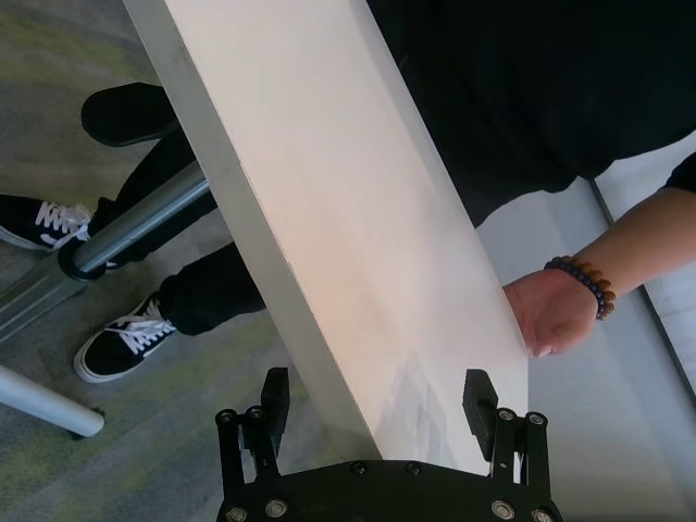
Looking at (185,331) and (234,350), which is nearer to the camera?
(185,331)

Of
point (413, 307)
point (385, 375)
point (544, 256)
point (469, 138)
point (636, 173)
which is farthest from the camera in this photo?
point (544, 256)

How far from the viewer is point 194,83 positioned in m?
0.15

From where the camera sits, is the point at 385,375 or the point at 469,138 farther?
the point at 469,138

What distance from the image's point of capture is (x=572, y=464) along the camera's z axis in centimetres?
136.6

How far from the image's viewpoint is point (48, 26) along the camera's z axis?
109.2 cm

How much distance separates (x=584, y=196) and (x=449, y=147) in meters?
0.86

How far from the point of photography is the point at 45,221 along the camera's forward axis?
817 mm

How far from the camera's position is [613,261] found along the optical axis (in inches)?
18.01

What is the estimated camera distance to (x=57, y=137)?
3.244 ft

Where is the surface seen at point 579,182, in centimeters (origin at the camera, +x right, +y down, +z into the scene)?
(65.3, -23.0, 120.3)

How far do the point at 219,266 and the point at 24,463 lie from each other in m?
0.45

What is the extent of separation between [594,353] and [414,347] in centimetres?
130.2

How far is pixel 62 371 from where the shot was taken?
2.651 feet

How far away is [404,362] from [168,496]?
2.953ft

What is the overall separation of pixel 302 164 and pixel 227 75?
1.81 inches

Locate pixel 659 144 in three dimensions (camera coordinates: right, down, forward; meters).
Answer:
(0.347, -0.133, 0.473)

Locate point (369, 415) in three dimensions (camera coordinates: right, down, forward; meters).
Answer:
(0.008, 0.056, 0.156)

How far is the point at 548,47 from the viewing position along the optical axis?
1.394ft

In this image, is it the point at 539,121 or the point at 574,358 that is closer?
the point at 539,121

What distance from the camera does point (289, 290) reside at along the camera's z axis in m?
0.15

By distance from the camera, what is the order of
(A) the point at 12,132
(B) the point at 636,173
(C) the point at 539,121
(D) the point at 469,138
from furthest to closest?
1. (B) the point at 636,173
2. (A) the point at 12,132
3. (D) the point at 469,138
4. (C) the point at 539,121

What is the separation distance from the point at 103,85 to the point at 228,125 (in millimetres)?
1281
